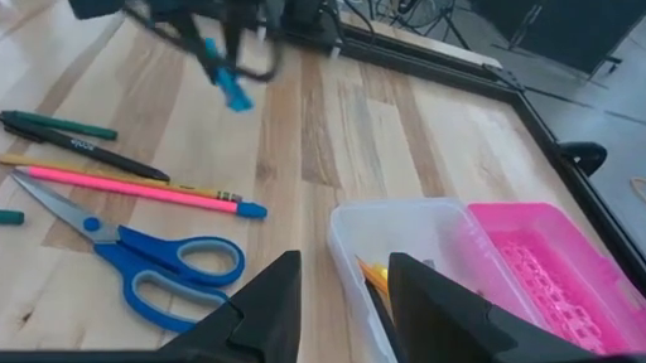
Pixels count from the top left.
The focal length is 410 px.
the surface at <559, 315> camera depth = 36.0 cm
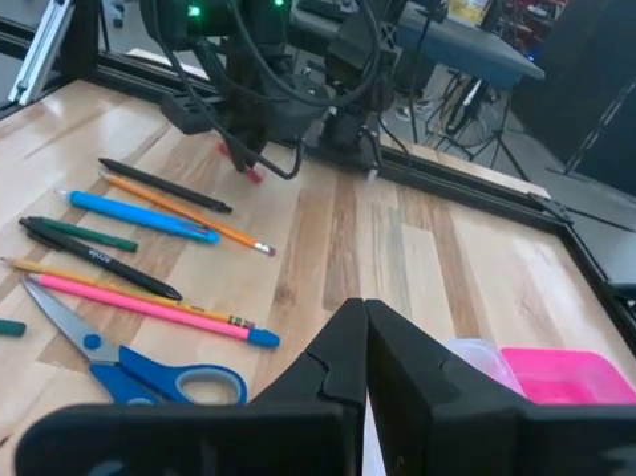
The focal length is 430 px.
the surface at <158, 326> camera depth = 31.2 cm
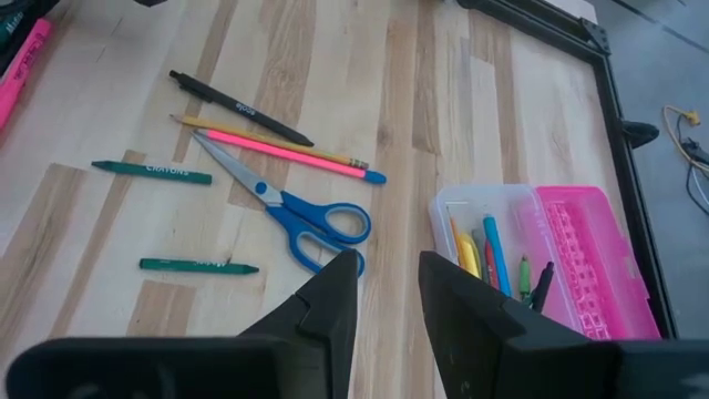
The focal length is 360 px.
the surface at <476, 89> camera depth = 49.1 cm
